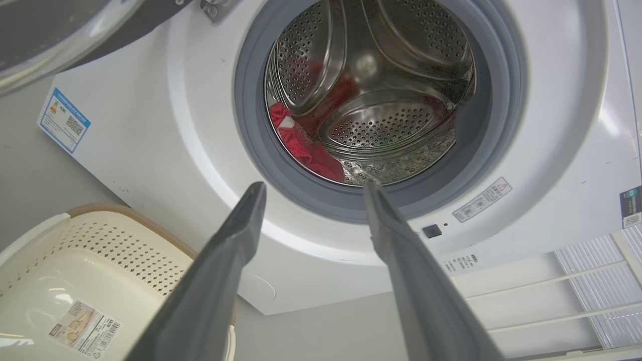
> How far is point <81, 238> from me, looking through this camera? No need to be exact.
37cm
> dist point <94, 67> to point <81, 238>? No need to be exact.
26cm
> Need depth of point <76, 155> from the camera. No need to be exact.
42cm
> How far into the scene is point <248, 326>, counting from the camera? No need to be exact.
60cm
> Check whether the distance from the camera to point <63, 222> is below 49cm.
yes
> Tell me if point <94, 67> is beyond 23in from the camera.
no
